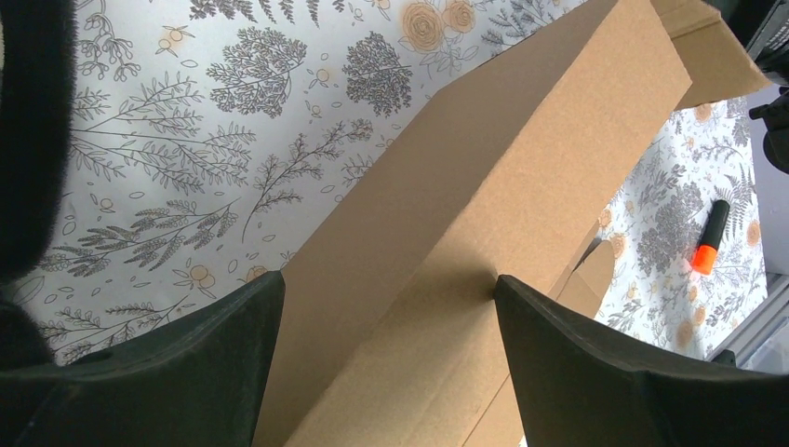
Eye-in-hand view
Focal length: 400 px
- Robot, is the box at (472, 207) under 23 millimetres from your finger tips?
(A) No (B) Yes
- A
